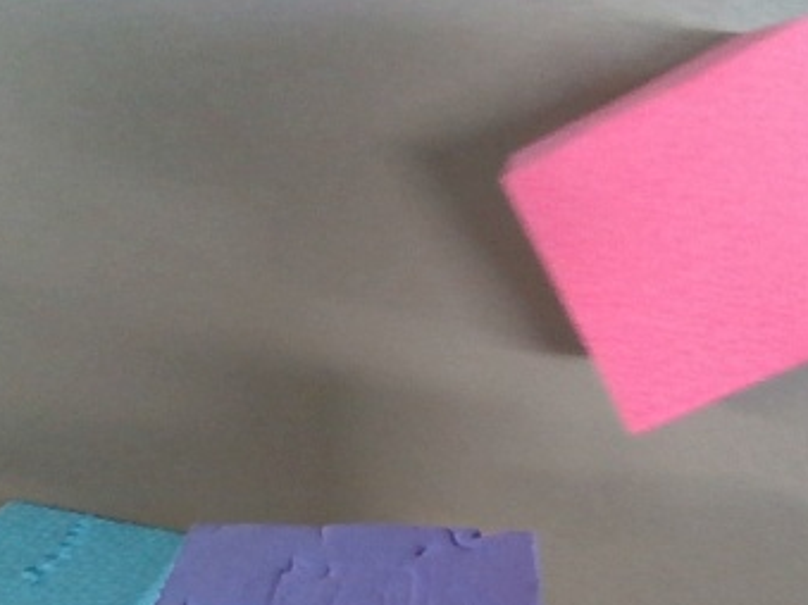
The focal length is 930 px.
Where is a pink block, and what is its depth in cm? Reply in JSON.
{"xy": [713, 229], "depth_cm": 17.4}
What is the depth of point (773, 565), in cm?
26.0
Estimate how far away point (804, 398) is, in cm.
24.2
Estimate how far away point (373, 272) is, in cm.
24.5
